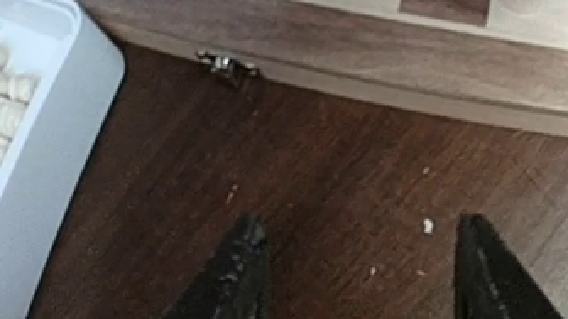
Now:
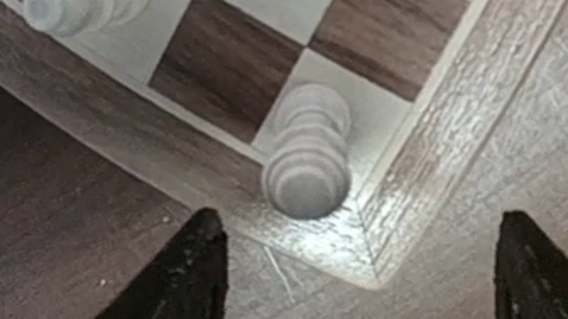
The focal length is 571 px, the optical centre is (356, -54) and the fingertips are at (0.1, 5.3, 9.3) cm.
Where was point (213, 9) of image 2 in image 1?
out of view
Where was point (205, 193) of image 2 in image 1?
[466, 76]
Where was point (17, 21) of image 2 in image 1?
[282, 2]
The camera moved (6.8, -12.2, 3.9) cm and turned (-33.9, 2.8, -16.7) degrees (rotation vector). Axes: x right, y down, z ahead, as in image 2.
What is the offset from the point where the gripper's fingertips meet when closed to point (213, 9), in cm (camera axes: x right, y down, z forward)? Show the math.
In image 1: out of view, so can't triangulate
Estimated depth ~ 13.7 cm
Right of the camera = (x - centre x) * depth / focal length = (213 - 356) * 13.7 / 571 = -3.4 cm
Down from the camera = (y - centre y) * depth / focal length = (9 - (-54)) * 13.7 / 571 = 1.5 cm
Offset = (right, down, depth) - fingertips = (-3.4, 1.5, 13.7) - (0.1, 5.3, 9.3) = (-3.5, -3.8, 4.4) cm
Between the fingers? no
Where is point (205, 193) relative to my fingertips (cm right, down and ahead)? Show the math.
In image 1: (466, 76)
Lens distortion: noticeable, but triangulation still works here
Corrected for the turn = (466, 76) rotated by (33.9, -2.8, 16.7) degrees = (448, -245)
Shift in y = -245 - 193 = -438 px
Pixels from centre = -245 - (-54) = -191 px
Depth = (focal length * move down - pixels from centre * move ahead) / shift = (571 * (-12.2) - (-191) * 3.9) / (-438) = (-6966.2 - (-744.9)) / (-438) = -6221.3 / (-438) = 14.2 cm
Right of the camera ~ -4.1 cm
Down from the camera ~ 6.7 cm
Offset = (right, down, depth) - fingertips = (-4.1, 6.7, 14.2) - (0.1, 5.3, 9.3) = (-4.2, 1.4, 4.9) cm
Between the fingers? no
